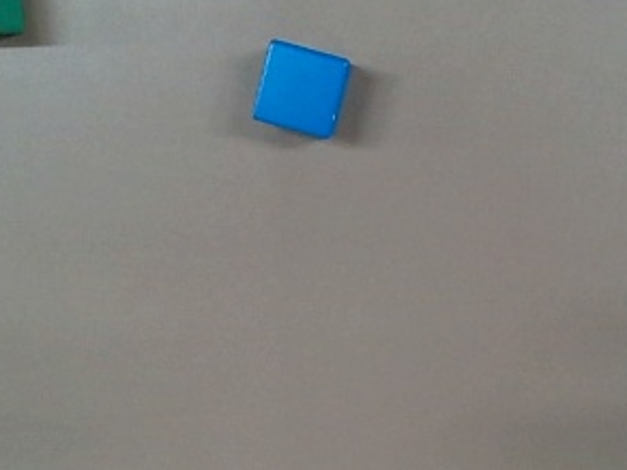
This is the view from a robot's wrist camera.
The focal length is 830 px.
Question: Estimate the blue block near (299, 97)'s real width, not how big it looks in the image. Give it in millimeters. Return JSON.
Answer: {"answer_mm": 49}

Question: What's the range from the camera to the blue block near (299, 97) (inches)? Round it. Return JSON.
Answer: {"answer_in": 19}

